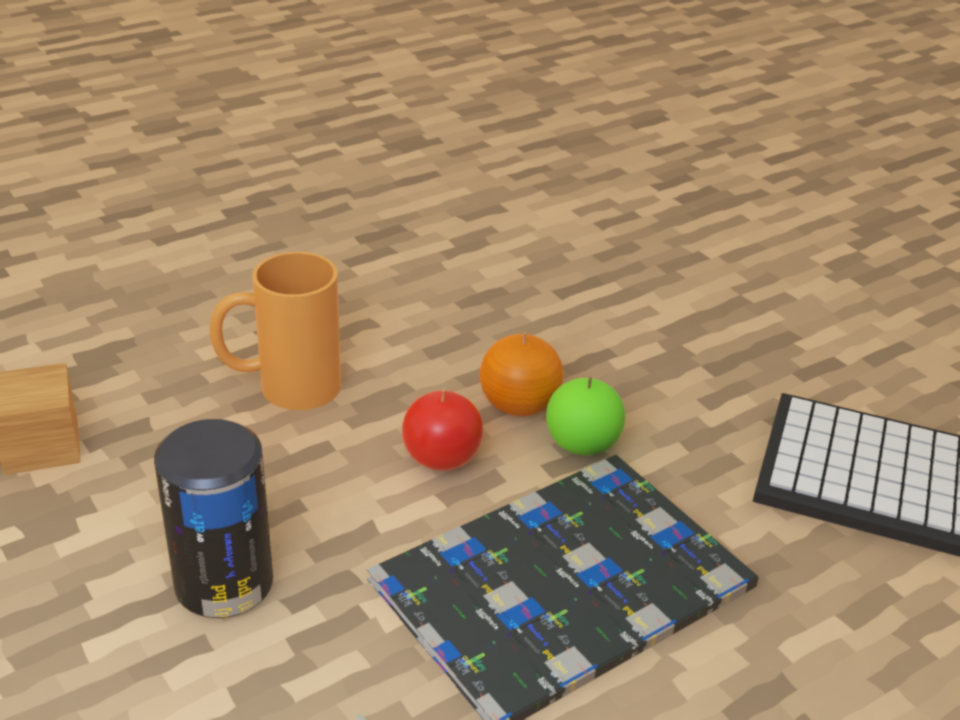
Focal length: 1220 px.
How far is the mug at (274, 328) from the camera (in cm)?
98.3
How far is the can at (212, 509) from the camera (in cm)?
81.5
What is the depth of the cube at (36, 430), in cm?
91.8
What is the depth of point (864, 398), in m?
1.024
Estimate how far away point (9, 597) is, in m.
0.810
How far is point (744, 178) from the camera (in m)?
1.336
